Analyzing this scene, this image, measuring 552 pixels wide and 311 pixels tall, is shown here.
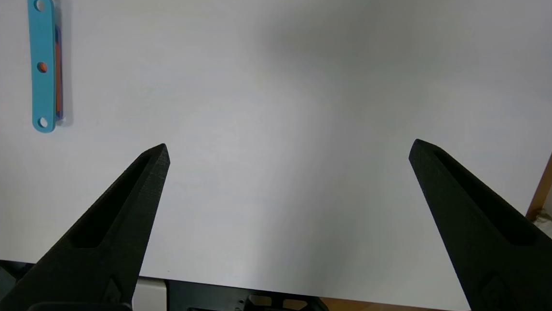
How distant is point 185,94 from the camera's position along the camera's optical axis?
286 mm

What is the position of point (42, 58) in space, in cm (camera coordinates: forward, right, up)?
(26.7, -20.3, 8.5)

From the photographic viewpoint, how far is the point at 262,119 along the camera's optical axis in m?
0.291

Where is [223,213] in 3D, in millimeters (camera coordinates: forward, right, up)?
(321, -54, -60)

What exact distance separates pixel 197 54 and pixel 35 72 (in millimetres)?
145

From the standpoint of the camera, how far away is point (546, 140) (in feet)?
0.952

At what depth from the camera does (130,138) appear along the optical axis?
30.0 centimetres

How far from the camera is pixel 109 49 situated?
0.906ft

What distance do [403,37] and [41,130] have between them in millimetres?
334

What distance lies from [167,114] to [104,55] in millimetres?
74

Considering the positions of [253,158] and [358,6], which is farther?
[253,158]

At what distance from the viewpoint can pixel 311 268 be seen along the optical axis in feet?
1.107

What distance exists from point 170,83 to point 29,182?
0.192 m

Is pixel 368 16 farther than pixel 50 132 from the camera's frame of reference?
No

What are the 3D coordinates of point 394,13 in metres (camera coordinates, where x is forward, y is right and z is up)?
(0.263, 0.097, 0.116)

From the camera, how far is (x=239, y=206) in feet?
1.043

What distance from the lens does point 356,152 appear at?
297 mm

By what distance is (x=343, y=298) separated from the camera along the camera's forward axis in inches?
13.59

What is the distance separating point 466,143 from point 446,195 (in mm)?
220

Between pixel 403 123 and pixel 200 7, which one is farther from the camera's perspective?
pixel 403 123

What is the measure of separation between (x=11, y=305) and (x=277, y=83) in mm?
245
